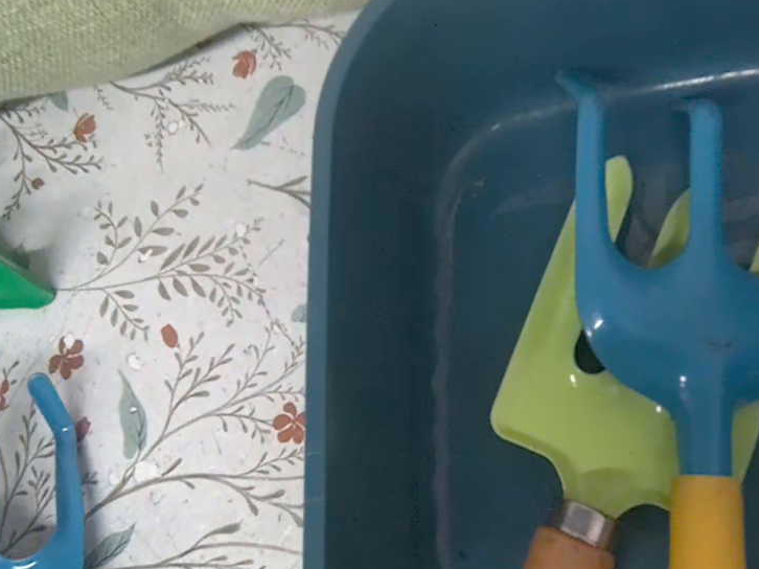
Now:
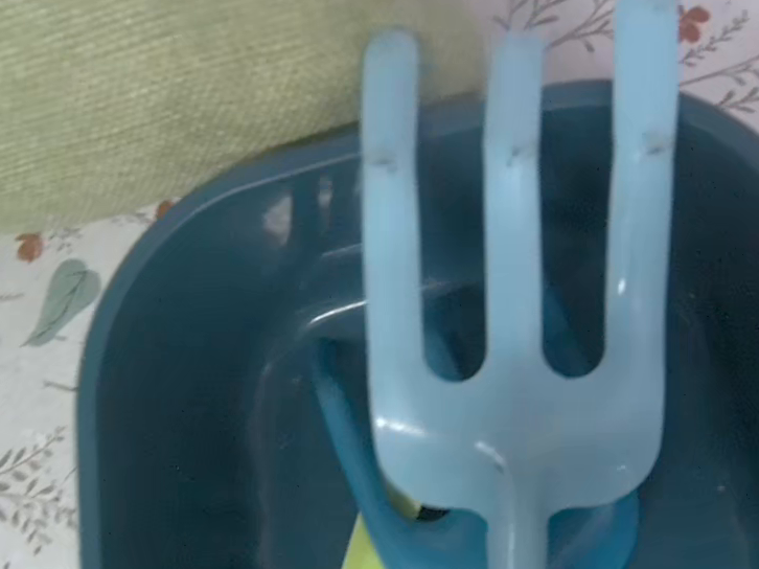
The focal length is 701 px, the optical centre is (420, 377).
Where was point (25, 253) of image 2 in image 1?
[240, 70]
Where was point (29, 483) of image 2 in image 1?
[227, 266]
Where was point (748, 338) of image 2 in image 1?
out of view
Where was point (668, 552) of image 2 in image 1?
out of view
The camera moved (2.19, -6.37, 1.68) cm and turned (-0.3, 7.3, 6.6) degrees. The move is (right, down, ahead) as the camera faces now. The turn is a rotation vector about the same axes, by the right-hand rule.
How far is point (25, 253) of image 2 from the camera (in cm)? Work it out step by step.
Match in image 1: (240, 70)
Lens distortion: small, but non-square pixels can throw off triangulation
Depth by eye ≈ 25.1 cm
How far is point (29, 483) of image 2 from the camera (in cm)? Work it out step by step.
Match in image 1: (227, 266)
Lens distortion: small, but non-square pixels can throw off triangulation
Depth by eye ≈ 23.7 cm
